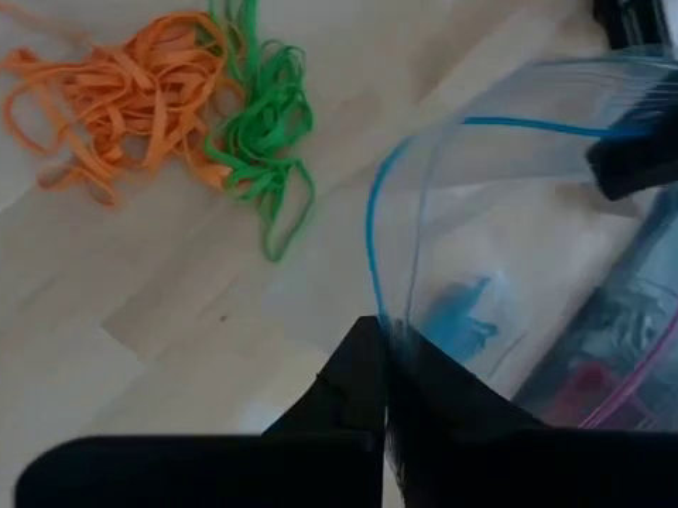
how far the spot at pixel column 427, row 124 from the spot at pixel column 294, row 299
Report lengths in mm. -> Straight line: 190 mm.
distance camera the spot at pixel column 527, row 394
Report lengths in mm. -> Estimated at 537 mm.
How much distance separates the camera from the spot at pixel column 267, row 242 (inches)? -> It's roughly 13.5 in from the lens.
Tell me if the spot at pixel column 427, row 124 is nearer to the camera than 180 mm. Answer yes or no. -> No
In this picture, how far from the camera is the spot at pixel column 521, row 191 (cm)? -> 47.6 cm, roughly.
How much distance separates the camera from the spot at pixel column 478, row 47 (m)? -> It's about 0.414 m away.
